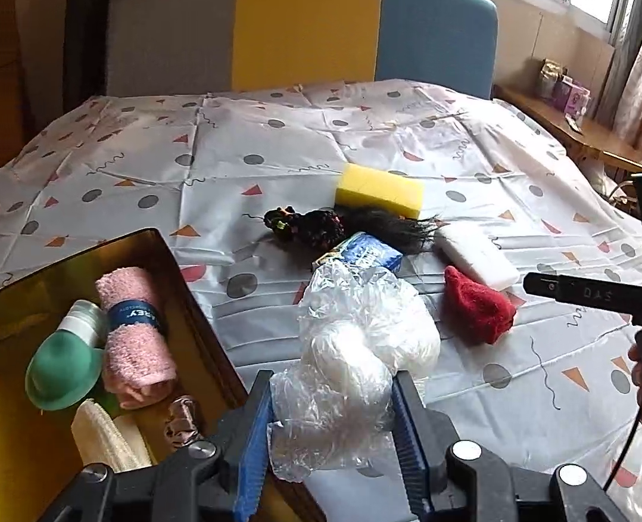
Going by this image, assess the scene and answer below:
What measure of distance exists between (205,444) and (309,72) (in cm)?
97.4

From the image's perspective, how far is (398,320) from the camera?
13.1cm

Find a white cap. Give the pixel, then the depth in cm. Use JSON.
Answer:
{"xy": [84, 322], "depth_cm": 23.6}

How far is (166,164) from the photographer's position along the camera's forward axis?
486mm

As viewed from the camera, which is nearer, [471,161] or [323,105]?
[471,161]

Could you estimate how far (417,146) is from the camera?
607mm

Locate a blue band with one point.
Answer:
(133, 316)

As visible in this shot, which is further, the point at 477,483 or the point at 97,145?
the point at 97,145

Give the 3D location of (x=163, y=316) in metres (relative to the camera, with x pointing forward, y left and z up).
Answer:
(0.276, 0.128, -0.043)

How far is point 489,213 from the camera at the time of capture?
0.48m

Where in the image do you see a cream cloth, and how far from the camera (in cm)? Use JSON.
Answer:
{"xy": [108, 438], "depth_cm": 17.3}

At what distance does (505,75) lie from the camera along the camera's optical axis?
3.897 feet

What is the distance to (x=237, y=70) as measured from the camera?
2.811 ft

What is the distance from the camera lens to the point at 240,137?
1.838 ft

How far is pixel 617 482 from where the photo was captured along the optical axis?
0.20m

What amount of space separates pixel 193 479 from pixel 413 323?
0.10 meters

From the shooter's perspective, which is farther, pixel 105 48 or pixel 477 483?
pixel 105 48

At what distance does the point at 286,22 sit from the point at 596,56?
1.40 metres

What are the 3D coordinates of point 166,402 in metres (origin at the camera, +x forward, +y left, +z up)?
(0.232, 0.112, -0.100)

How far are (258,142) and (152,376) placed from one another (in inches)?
17.28
